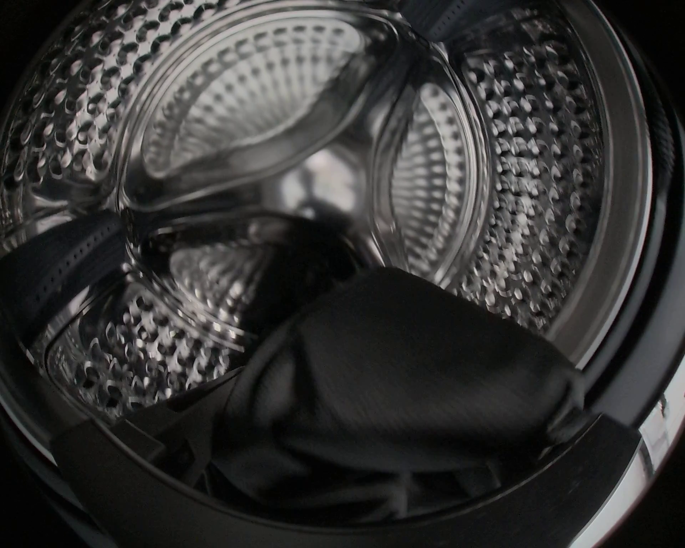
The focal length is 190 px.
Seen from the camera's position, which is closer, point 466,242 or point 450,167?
point 450,167

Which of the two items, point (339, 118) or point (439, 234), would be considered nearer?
point (339, 118)

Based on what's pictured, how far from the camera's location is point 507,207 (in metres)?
0.21

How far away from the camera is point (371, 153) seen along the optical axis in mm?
162

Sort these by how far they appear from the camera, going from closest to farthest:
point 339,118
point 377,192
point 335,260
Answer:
1. point 339,118
2. point 377,192
3. point 335,260

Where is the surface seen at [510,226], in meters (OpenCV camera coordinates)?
(0.245, -0.071, 0.208)

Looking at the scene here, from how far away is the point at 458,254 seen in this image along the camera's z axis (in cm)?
28.0

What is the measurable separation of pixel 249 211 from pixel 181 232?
91 mm

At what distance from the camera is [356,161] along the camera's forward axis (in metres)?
0.16

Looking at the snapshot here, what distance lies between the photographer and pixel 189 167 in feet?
0.45

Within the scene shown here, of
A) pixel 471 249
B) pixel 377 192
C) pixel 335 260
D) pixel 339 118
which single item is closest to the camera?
pixel 339 118

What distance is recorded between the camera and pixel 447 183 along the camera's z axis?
0.778ft

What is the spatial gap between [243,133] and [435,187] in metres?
0.25

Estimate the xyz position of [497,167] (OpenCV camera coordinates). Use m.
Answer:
(0.233, -0.161, 0.203)

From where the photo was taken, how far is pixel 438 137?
20.1 centimetres

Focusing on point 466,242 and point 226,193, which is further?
point 466,242

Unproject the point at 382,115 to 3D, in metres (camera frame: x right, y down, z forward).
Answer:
(0.041, -0.160, 0.148)

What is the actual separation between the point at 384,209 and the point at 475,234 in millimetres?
184

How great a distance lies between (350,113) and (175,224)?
21.7 centimetres

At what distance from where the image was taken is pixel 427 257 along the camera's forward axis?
284 mm

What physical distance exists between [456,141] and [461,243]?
16.3cm

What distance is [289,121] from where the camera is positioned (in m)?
0.13

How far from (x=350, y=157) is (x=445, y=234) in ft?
0.65
